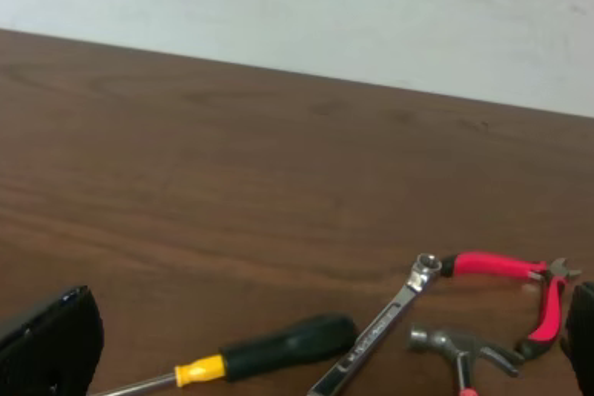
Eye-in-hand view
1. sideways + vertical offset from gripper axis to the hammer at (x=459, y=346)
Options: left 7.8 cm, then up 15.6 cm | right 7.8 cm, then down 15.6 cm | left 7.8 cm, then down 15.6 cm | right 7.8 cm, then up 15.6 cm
right 7.8 cm, then down 15.6 cm
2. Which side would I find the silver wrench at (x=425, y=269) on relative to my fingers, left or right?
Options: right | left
right
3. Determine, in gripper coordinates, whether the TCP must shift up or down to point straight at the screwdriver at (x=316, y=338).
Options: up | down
down
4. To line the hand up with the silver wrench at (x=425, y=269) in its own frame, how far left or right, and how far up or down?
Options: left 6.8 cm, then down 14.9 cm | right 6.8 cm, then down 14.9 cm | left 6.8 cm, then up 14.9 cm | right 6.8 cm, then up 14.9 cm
right 6.8 cm, then down 14.9 cm
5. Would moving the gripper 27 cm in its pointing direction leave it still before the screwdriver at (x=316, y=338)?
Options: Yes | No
No
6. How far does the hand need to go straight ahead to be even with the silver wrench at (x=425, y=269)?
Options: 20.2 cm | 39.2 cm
20.2 cm
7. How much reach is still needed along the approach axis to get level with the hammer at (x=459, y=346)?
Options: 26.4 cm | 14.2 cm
14.2 cm
